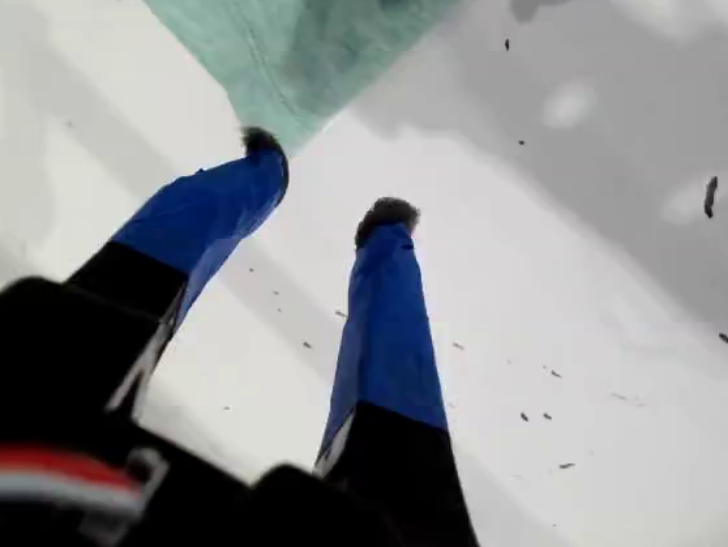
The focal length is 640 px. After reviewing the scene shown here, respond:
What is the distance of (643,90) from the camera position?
16.7 cm

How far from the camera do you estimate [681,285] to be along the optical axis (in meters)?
0.189

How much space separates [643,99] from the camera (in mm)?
168

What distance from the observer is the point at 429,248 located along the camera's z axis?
225mm

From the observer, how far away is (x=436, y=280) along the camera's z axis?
0.231m

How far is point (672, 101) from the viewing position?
165 mm

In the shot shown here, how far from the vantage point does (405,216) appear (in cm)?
22.2
